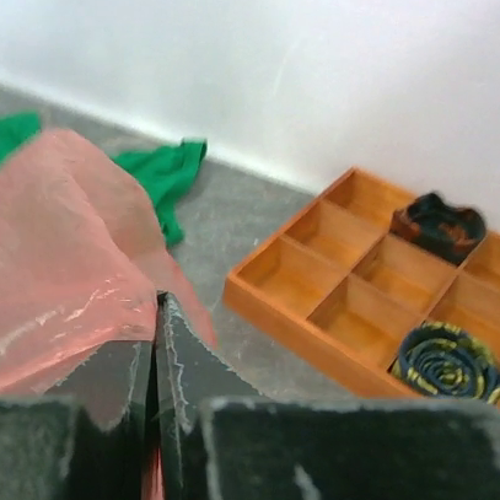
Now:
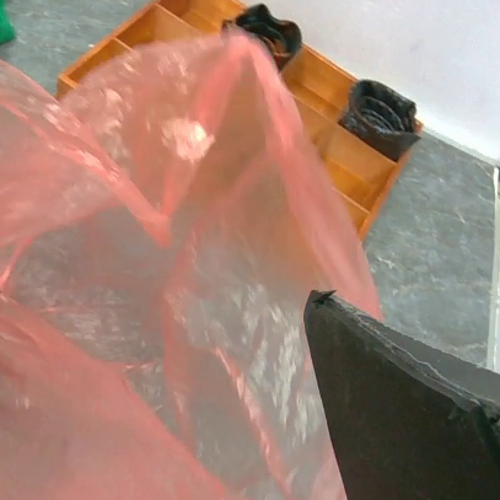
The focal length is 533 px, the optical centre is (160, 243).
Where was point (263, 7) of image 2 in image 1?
[435, 196]
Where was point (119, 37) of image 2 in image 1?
[285, 234]
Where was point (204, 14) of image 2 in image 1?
[370, 205]
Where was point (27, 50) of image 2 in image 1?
[194, 251]
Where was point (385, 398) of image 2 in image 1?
on the gripper
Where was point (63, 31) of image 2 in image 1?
[228, 230]
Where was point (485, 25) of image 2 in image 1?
out of view
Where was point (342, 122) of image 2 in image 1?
out of view
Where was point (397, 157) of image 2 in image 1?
out of view
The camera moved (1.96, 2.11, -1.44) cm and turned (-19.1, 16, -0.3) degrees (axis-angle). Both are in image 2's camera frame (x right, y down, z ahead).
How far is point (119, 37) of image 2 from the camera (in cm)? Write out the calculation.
In image 1: (285, 234)
Lens distortion: small
Corrected for the turn = (285, 234) rotated by (19.1, -16, 0.3) degrees = (136, 50)
Disparity in x = 136 - 119 = 17 px
Pixels from centre = 136 - 160 = -24 px
Depth = (focal length * move right - pixels from centre * move ahead) / disparity = (533 * 1.96 - (-24) * (-1.44)) / 17 = (1044.68 - 34.56) / 17 = 1010.12 / 17 = 59.4 cm
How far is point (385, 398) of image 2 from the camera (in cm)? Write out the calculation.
In image 1: it moves with the camera, so can't triangulate
Depth by eye ≈ 9.8 cm
